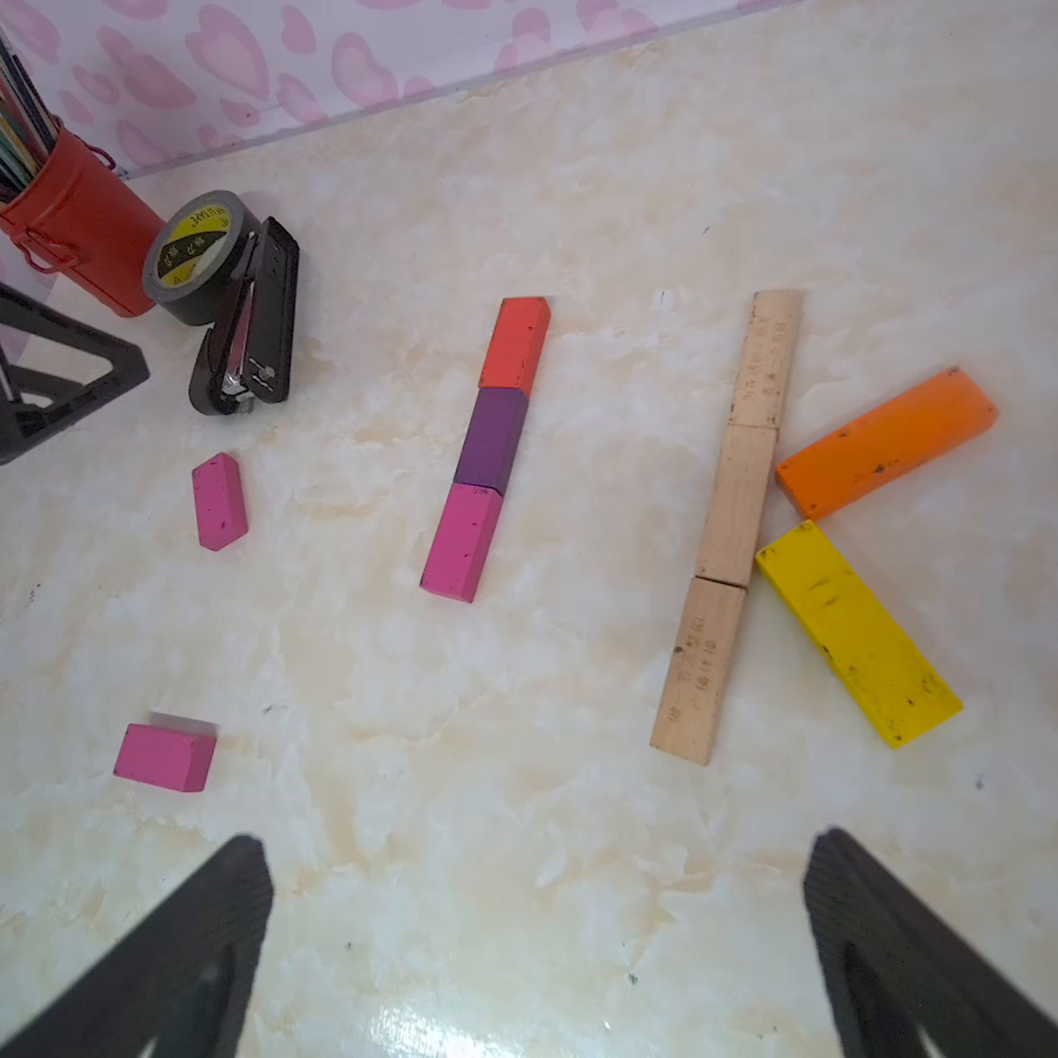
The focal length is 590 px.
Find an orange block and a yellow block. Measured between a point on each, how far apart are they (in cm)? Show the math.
Orange block: pixel (885, 442), depth ≈ 27.1 cm
Yellow block: pixel (856, 635), depth ≈ 24.9 cm
Offset across the image ≈ 8.3 cm
Depth offset = 27.1 - 24.9 = 2.2 cm
Total distance = √(offset across the image² + depth offset²) = √(8.3² + 2.2²) = 8.6 cm
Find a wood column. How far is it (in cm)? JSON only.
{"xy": [731, 521], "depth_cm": 28.3}
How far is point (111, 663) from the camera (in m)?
0.413
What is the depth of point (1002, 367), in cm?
27.8
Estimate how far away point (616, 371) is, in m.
0.350
